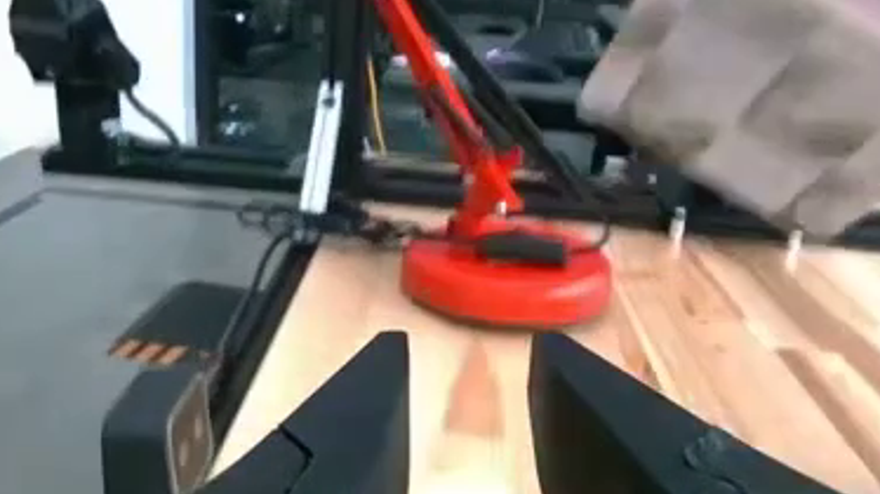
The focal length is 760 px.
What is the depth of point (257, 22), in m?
3.77
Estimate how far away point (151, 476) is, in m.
0.28
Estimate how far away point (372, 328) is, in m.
0.48
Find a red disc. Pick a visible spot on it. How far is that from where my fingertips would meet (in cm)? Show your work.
Where the fingertips would meet: at (481, 361), depth: about 10.9 cm
Red disc: at (469, 288), depth: about 48.4 cm
Ahead = object depth - fingertip depth = 48.4 - 10.9 = 37.5 cm
Right of the fingertips: about 2.9 cm
Down from the fingertips: about 1.7 cm
Distance = sqrt(ahead^2 + right^2 + down^2) = sqrt(37.5^2 + 2.9^2 + 1.7^2) = 37.7 cm
